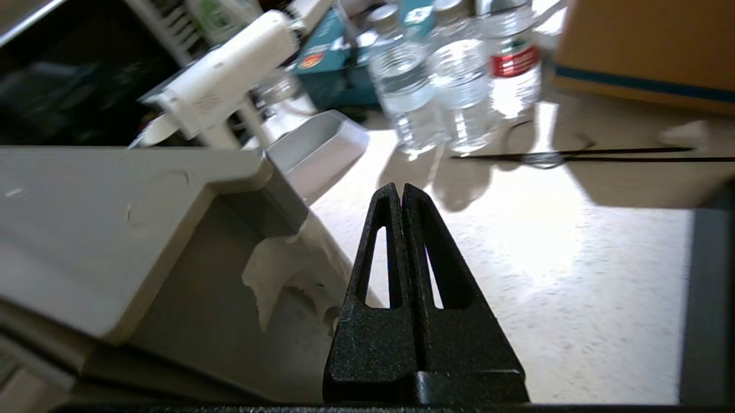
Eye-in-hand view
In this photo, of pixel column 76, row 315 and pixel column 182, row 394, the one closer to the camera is pixel column 76, row 315.
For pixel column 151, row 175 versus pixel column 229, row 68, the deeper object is pixel column 229, row 68.
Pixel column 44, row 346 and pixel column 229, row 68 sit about 0.525 m from each other.
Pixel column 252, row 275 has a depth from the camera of 0.116 m.
